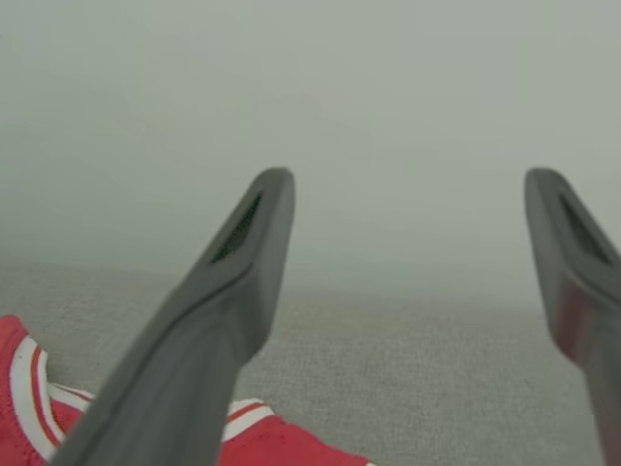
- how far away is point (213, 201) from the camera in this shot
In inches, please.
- 25.1 in
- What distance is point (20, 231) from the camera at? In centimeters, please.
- 70.1 cm
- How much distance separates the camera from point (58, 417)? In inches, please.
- 12.7 in
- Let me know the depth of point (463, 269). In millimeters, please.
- 614 mm
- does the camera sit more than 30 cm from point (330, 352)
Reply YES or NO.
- YES
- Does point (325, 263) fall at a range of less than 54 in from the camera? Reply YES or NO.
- YES
